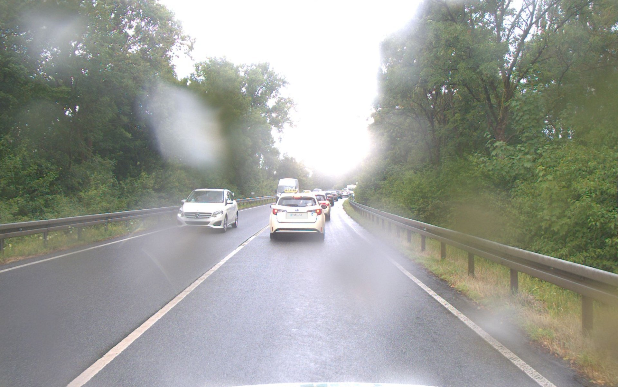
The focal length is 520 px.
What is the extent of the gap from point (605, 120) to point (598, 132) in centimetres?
43

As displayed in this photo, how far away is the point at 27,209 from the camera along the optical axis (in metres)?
17.8

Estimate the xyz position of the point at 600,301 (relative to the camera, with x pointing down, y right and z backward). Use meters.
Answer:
(1.11, 3.03, -5.49)

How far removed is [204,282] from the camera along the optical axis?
881 centimetres

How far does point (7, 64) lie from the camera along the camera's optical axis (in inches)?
686

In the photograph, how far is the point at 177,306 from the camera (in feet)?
22.6

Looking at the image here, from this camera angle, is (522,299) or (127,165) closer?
(522,299)

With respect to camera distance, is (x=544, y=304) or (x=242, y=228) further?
(x=242, y=228)

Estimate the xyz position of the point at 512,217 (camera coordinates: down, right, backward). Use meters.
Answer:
(0.59, 4.50, -11.76)

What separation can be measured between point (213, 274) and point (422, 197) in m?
12.7

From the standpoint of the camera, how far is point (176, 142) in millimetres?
32426

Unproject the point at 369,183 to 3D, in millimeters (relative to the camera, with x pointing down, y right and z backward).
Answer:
(-553, 4577, -42805)

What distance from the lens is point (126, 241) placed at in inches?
617

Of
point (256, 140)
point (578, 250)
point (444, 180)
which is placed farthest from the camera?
point (256, 140)

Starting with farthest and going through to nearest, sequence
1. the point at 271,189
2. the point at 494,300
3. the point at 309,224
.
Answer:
the point at 271,189
the point at 309,224
the point at 494,300

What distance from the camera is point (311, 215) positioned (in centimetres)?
1572

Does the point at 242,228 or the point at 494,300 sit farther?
the point at 242,228

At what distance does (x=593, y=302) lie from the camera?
616 cm

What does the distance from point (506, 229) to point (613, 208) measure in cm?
462

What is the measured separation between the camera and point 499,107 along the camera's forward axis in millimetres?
20300

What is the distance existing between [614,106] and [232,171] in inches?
1951

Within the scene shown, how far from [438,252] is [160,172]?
23.2 metres

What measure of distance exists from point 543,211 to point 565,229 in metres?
0.55
